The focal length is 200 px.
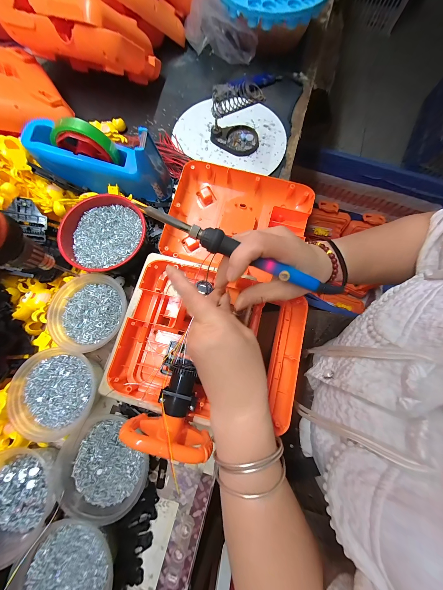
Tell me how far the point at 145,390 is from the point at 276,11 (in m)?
0.67

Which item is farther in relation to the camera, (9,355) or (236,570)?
(9,355)

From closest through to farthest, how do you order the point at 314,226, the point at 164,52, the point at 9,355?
the point at 9,355
the point at 164,52
the point at 314,226

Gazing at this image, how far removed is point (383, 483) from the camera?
6.15 inches

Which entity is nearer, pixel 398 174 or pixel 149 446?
pixel 149 446

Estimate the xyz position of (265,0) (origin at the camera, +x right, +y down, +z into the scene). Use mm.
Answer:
(80, -533, 366)

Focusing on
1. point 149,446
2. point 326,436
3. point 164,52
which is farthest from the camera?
point 164,52

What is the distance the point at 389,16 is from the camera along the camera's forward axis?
4.902ft

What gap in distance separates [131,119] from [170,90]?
0.12 meters

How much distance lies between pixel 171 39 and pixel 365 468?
801 mm

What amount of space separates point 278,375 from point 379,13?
271.6 cm

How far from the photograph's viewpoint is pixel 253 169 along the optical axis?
410 millimetres

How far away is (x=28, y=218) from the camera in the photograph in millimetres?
305

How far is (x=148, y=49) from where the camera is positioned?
0.41 metres

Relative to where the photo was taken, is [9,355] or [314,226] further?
[314,226]

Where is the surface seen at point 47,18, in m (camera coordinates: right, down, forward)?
(-0.268, -0.427, 0.312)

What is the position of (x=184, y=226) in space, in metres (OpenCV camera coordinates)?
(-0.034, -0.062, 0.184)

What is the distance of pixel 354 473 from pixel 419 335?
0.435ft

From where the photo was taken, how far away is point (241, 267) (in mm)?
170

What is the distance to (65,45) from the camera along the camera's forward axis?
0.34 meters

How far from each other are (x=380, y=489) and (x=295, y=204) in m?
0.37

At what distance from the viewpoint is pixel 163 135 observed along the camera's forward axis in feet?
1.39

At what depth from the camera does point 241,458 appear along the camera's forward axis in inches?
6.61
